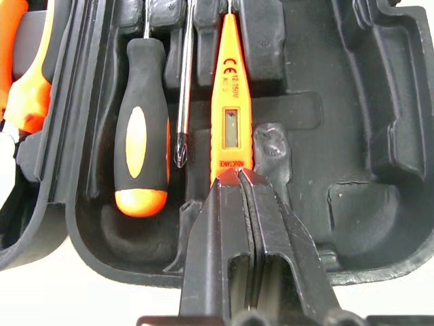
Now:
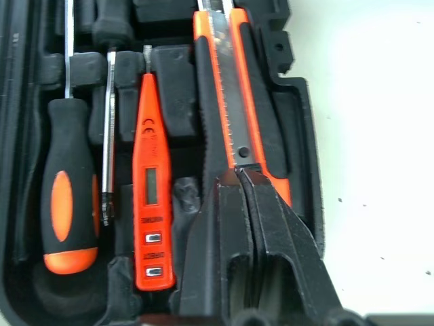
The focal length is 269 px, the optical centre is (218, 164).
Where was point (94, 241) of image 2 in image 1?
[165, 185]
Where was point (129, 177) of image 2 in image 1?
[205, 122]
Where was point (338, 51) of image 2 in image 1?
out of view
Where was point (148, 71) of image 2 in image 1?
[229, 11]
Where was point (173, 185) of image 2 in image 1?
[255, 129]
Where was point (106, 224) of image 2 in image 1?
[179, 166]
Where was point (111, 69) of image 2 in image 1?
[191, 10]
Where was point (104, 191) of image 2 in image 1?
[179, 132]
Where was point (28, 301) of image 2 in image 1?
[97, 239]
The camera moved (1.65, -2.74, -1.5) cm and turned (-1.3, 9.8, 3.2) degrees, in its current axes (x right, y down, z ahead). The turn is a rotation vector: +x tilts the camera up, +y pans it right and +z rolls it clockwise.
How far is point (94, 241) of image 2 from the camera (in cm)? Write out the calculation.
In image 1: (165, 185)
Lens distortion: small
Without the rotation = (165, 185) rotated by (1.3, -9.8, -3.2) degrees = (116, 184)
Parallax in y = 184 - 241 = -57 px
Pixels from centre = 184 - 164 = 20 px
Depth = (focal length * move down - pixels from centre * move ahead) / parallax = (269 * (-2.74) - 20 * (-1.5)) / (-57) = (-737.06 - (-30)) / (-57) = -707.06 / (-57) = 12.4 cm
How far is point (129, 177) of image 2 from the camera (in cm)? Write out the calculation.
In image 1: (205, 122)
Lens distortion: small
Without the rotation = (205, 122) rotated by (1.3, -9.8, -3.2) degrees = (155, 117)
Parallax in y = 117 - 177 = -60 px
Pixels from centre = 117 - 164 = -47 px
Depth = (focal length * move down - pixels from centre * move ahead) / parallax = (269 * (-2.74) - (-47) * (-1.5)) / (-60) = (-737.06 - 70.5) / (-60) = -807.56 / (-60) = 13.5 cm
